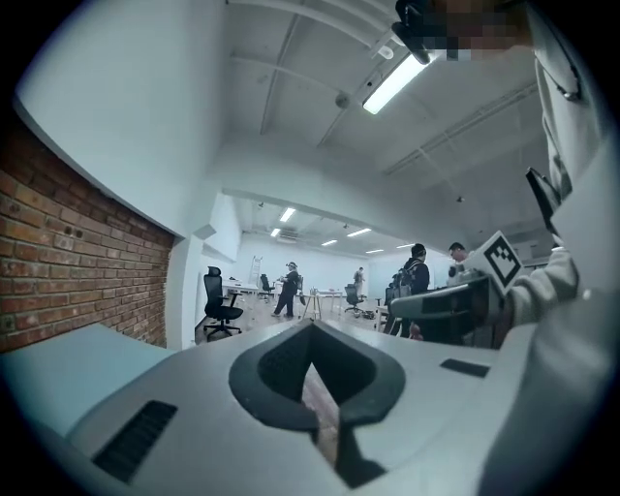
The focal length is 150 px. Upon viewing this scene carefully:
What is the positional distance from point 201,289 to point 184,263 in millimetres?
1332

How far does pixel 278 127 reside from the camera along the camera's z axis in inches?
73.99

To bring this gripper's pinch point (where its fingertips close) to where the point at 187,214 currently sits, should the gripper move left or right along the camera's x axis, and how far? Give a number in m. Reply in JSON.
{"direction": "left", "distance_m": 1.228}

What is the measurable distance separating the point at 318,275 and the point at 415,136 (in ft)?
16.04

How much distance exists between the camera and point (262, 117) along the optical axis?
155.6 cm

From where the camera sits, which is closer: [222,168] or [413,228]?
[222,168]

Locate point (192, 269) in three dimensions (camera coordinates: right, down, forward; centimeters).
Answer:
(-132.5, 25.3, 140.8)

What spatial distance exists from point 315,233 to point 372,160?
10.486 ft

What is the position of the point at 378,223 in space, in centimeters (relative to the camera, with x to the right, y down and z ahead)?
(125.7, -44.0, 245.1)

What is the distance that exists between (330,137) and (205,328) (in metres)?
3.96

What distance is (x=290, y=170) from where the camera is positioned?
1943 mm

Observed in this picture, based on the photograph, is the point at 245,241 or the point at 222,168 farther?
the point at 245,241

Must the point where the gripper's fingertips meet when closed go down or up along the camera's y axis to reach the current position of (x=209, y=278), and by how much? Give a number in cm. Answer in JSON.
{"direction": "down", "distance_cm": 47.1}

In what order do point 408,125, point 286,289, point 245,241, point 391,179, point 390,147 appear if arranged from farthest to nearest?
point 245,241, point 286,289, point 391,179, point 390,147, point 408,125

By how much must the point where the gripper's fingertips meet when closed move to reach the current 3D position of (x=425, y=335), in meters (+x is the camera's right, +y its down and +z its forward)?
(0.149, 0.064, 0.036)

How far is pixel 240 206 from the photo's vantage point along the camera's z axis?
4.10 metres

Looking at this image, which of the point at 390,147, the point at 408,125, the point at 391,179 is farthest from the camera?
the point at 391,179

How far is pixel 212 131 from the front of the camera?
117.0cm

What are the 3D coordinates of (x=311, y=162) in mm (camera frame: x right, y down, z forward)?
(52, -1339, 2091)

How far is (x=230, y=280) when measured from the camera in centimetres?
424.1

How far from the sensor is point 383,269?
5285mm

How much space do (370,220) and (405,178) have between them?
5.636 feet

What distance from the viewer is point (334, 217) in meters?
2.27

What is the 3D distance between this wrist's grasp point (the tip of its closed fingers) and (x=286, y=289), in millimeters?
3997

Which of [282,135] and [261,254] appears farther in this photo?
[261,254]

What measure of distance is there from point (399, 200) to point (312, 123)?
2319 mm

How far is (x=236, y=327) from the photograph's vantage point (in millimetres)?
2303
